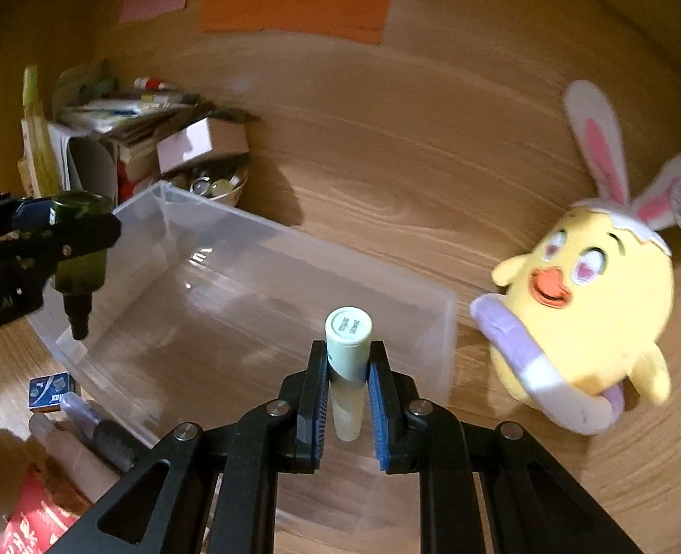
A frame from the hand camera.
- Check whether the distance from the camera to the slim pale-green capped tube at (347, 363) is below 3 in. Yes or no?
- no
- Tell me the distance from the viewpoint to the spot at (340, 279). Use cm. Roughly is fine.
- 21 cm
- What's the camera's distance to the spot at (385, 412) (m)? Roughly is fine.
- 0.07 m
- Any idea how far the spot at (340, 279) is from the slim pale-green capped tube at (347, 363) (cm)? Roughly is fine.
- 11 cm
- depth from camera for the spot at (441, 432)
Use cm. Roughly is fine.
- 6 cm
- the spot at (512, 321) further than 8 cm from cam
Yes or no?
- yes
